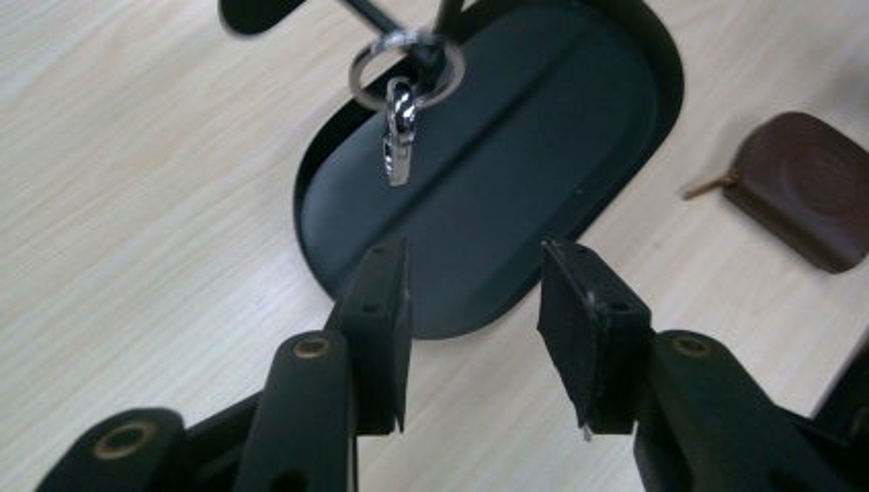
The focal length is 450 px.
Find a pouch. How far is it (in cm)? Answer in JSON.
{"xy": [810, 189], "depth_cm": 30.1}
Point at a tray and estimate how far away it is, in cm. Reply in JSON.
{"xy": [513, 175], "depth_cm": 29.8}
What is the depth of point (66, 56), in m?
0.272
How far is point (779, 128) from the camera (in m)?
0.309
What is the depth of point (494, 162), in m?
0.297
